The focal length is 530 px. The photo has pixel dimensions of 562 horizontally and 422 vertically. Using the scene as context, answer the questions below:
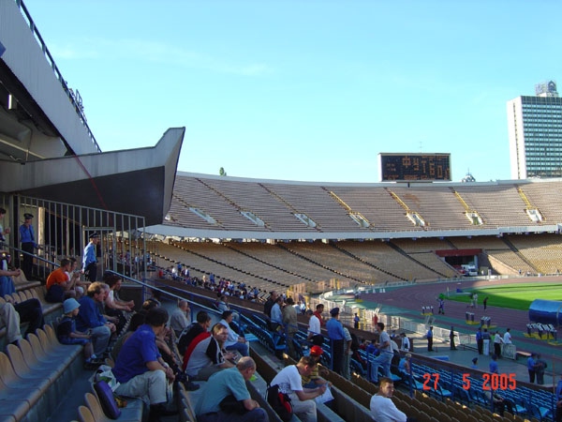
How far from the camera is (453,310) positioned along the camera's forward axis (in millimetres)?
29656

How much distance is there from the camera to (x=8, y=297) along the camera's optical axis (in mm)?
6777

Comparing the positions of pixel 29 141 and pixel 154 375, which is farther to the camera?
pixel 29 141

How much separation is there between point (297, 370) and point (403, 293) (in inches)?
1323

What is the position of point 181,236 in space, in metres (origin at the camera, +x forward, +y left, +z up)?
(35.00, 6.54, -1.69)

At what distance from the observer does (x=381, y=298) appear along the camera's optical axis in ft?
114

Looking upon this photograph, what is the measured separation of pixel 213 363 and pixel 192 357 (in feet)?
0.79

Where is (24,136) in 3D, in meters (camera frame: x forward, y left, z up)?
(10.98, 5.27, 1.53)

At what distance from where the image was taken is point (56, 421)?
450 cm

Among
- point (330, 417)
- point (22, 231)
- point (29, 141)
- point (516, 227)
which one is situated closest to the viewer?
point (330, 417)

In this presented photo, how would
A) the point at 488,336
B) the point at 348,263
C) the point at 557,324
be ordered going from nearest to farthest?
1. the point at 488,336
2. the point at 557,324
3. the point at 348,263

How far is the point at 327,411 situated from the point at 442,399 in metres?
5.57

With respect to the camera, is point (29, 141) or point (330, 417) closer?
point (330, 417)

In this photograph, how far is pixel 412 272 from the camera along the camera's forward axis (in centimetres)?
4644

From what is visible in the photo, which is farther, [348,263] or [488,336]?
[348,263]

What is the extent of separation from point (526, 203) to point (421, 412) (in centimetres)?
5733

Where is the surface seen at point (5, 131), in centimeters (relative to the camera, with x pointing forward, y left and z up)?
(1026, 530, 152)

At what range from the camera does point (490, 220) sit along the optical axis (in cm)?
5425

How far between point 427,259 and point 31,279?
4350 centimetres

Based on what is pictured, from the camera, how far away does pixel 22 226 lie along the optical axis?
31.8 ft

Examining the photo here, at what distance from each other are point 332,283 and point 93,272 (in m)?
29.1

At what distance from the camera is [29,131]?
1092 centimetres

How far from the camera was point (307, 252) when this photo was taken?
44.1 meters
